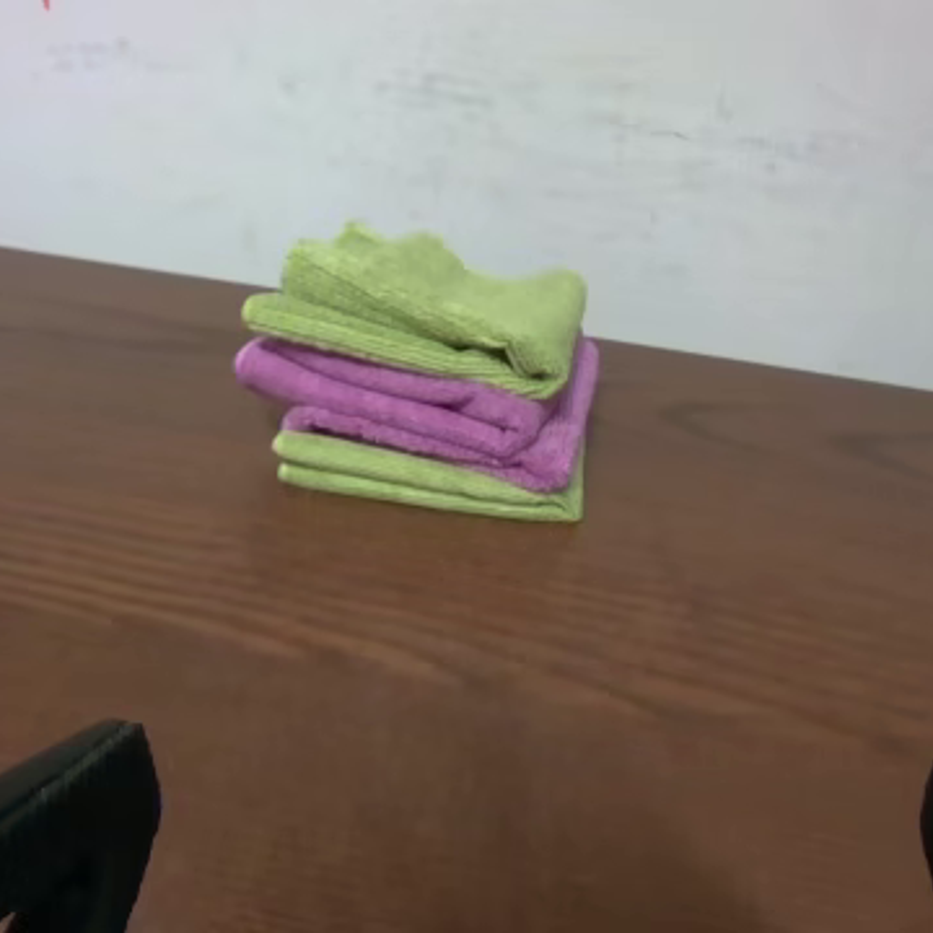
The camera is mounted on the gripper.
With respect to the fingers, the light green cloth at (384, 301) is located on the left.
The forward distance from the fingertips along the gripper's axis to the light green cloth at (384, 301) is thirty-one centimetres.
